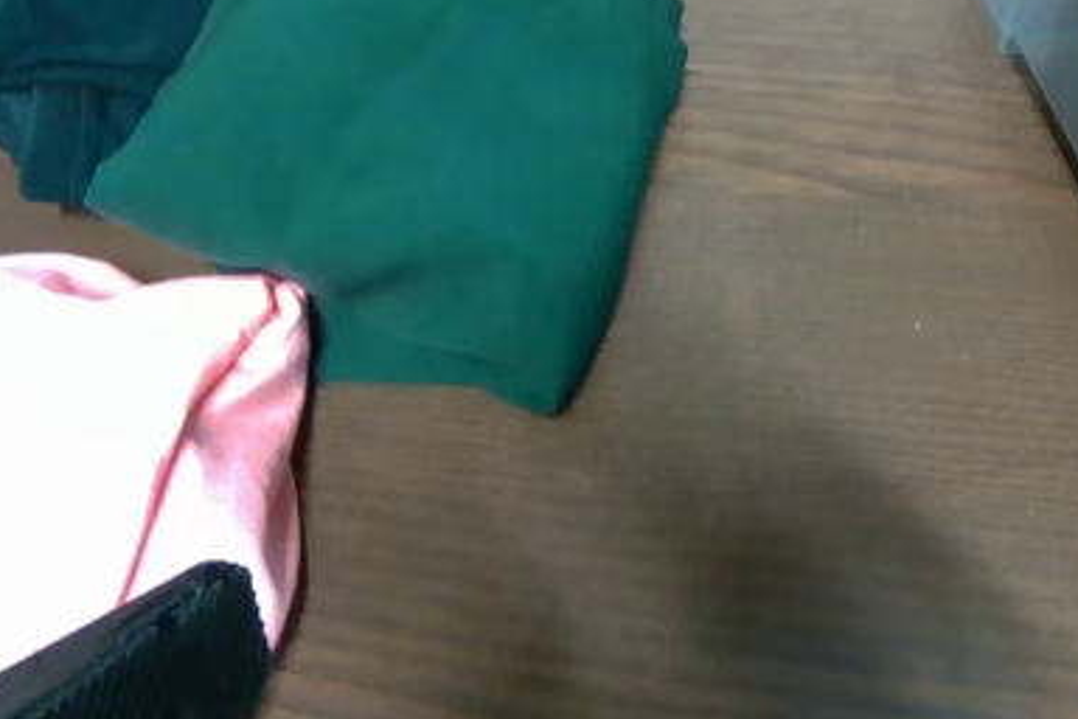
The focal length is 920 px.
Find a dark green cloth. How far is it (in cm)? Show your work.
Position in the image: (394, 141)
Edges: (192, 55), (633, 221)
Size in pixels = √((633 - 192)² + (221 - 55)²) = 471 px
Actual size ≈ 12.4 cm
Depth = focal length · actual size / size in pixels = 920 · 12.4 / 471 = 24.2 cm
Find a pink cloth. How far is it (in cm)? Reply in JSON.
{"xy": [32, 408], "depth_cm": 20.1}
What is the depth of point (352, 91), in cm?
23.8
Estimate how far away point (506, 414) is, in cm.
25.5
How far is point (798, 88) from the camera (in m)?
0.349
